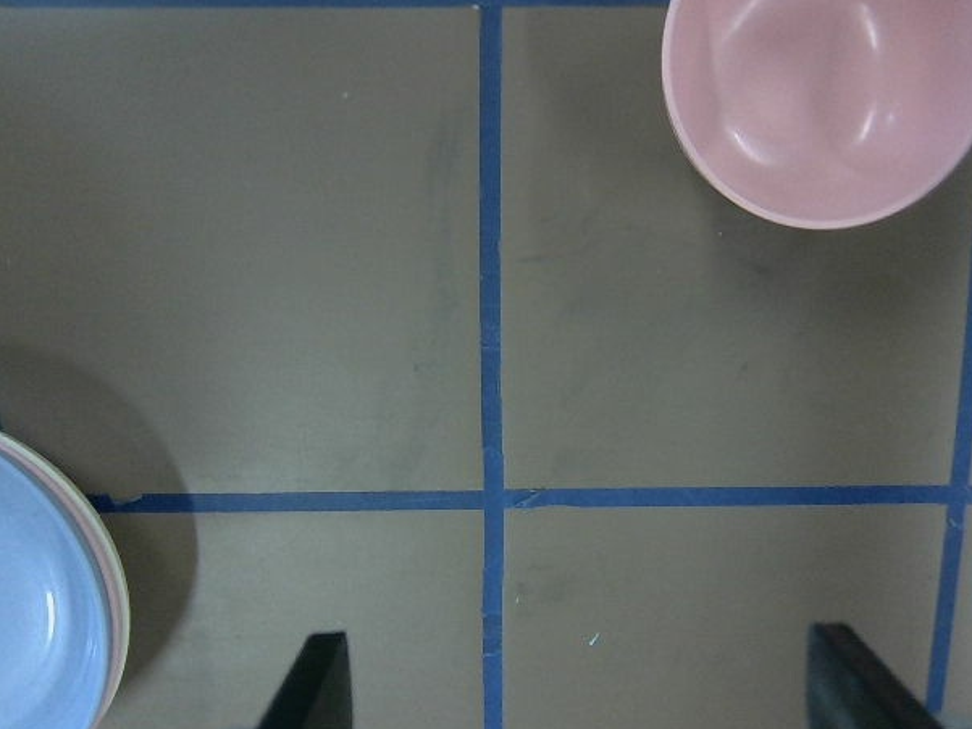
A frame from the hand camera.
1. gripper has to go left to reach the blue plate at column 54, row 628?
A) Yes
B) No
A)
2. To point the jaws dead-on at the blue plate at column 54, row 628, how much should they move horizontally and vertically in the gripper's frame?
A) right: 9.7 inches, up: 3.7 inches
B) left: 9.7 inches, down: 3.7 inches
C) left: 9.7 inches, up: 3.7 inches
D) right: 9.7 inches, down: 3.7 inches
B)
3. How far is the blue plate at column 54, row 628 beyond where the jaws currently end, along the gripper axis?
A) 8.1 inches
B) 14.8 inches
A)
